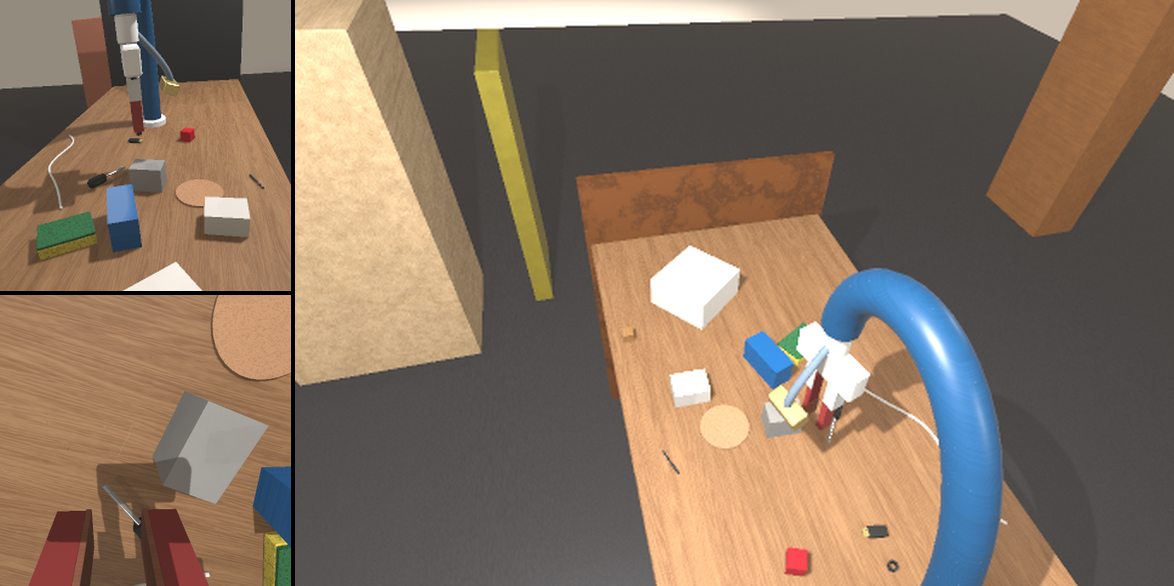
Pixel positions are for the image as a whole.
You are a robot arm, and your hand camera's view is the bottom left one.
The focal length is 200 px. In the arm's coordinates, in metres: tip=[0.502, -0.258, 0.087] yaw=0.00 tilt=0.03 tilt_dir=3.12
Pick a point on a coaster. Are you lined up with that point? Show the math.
Coaster: pixel (271, 331)
Where the gripper would land: (119, 440)
Error right in the picture ≈ 0.120 m
Error up in the picture ≈ 0.093 m
Picture right, in the arm's axes = (cos(yaw), sin(yaw)) = (cos(0.00), sin(0.00)) = (1.000, 0.000)
Picture up, in the arm's axes = (-sin(yaw), cos(yaw)) = (0.000, 1.000)
Move = error right × picture right + error up × picture up = 0.120 × (1.000, 0.000) + 0.093 × (0.000, 1.000) = (0.120, 0.093) m
Target = tip + move = (0.502, -0.258) + (0.120, 0.093) = (0.622, -0.165) m
Distance to move = √(0.120² + 0.093²) = 0.152 m
Lined up (within 0.02 m)? 0.152 ≥ 0.02, so no
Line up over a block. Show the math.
Block: pixel (205, 447)
Where the gripper would land: (119, 440)
Error right in the picture ≈ 0.060 m
Error up in the picture ≈ 0.015 m, ignoring height (the point only appears below the landing spot because of the viewpoint)
Picture right, in the arm's axes = (cos(yaw), sin(yaw)) = (cos(0.00), sin(0.00)) = (1.000, 0.000)
Picture up, in the arm's axes = (-sin(yaw), cos(yaw)) = (0.000, 1.000)
Move = error right × picture right + error up × picture up = 0.060 × (1.000, 0.000) + 0.015 × (0.000, 1.000) = (0.060, 0.015) m
Target = tip + move = (0.502, -0.258) + (0.060, 0.015) = (0.562, -0.243) m
Distance to move = √(0.060² + 0.015²) = 0.062 m
Lined up before moving (within 0.02 m)? 0.062 ≥ 0.02, so no
